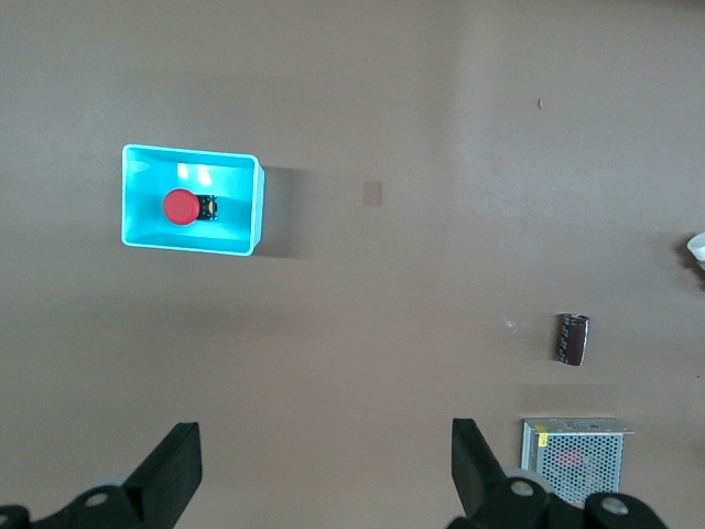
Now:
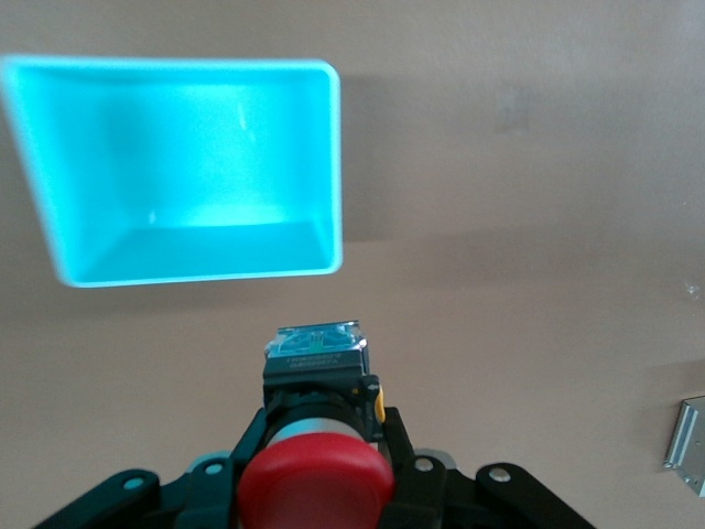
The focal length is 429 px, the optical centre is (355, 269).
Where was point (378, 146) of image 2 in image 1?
[296, 204]
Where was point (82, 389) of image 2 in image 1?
[112, 326]
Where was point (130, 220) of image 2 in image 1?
[162, 228]
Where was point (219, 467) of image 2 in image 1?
on the gripper
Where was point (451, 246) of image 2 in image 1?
[337, 268]
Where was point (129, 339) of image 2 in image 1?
[145, 298]
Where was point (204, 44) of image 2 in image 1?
[214, 148]
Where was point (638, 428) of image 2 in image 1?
[489, 437]
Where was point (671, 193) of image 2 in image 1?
[481, 253]
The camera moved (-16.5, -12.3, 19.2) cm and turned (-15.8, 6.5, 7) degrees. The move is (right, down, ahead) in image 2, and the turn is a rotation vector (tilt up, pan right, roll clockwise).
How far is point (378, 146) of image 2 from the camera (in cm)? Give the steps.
In image 1: (296, 204)
Lens distortion: small
With the camera's turn undone = (296, 204) rotated by (15.8, -6.5, -7) degrees = (222, 83)
Shift in x = 222 − 378 = -156 px
Pixels from centre = 222 − 355 = -133 px
Depth = (focal length × move right − pixels from centre × move ahead) / shift = (429 × (-16.5) − (-133) × 19.2) / (-156) = (-7078.5 − (-2553.6)) / (-156) = -4524.9 / (-156) = 29.0 cm
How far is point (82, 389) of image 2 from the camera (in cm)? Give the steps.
In image 1: (112, 326)
Lens distortion: small
With the camera's turn undone = (112, 326) rotated by (15.8, -6.5, -7) degrees = (48, 241)
Shift in y = 241 − 389 = -148 px
Pixels from centre = 241 − 269 = -28 px
Depth = (focal length × move down − pixels from centre × move ahead) / shift = (429 × (-12.3) − (-28) × 19.2) / (-148) = (-5276.7 − (-537.6)) / (-148) = -4739.1 / (-148) = 32.0 cm
